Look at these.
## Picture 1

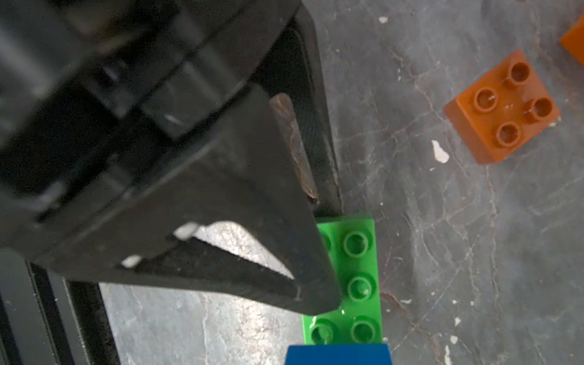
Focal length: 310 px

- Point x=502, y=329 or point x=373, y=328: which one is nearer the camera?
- point x=373, y=328
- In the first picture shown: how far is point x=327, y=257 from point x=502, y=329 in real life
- 11.7 cm
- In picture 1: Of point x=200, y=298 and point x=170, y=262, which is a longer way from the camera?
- point x=200, y=298
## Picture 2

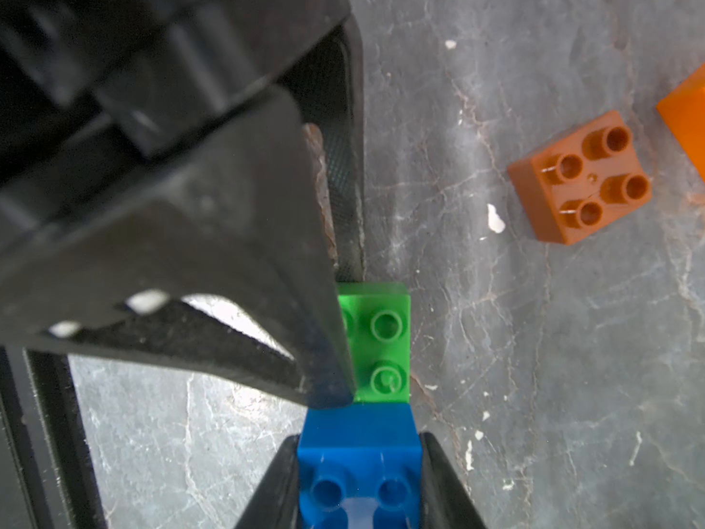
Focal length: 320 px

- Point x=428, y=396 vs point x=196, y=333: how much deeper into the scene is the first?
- 6.7 cm
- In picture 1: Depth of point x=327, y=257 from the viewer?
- 9.1 cm
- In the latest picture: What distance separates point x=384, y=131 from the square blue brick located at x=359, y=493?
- 11.3 cm
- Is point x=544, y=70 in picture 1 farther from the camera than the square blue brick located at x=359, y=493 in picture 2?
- yes
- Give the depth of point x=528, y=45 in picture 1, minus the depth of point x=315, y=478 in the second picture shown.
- 5.9 cm
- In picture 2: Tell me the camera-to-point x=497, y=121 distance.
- 12.5 cm
